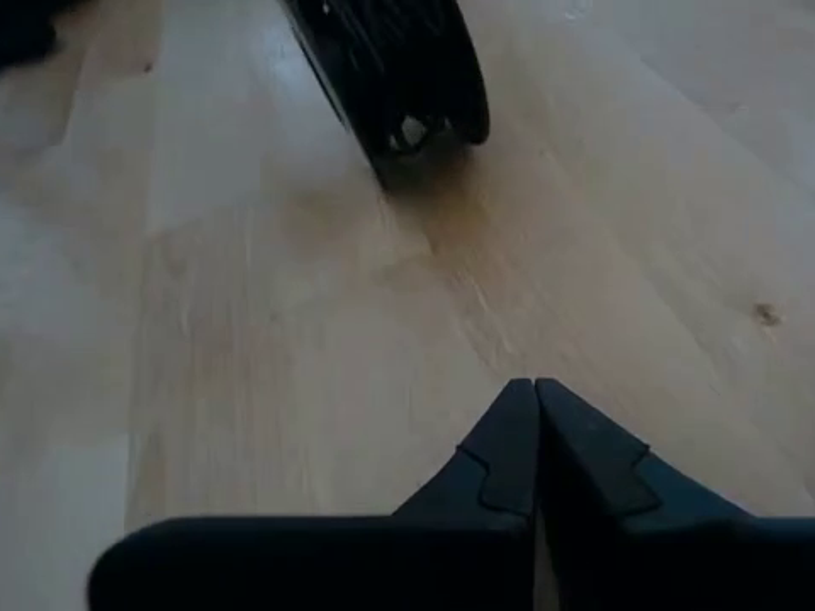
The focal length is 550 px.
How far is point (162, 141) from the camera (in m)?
0.219
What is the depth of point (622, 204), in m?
0.143
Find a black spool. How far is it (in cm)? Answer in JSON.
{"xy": [387, 48], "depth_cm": 14.3}
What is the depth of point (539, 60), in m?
0.191
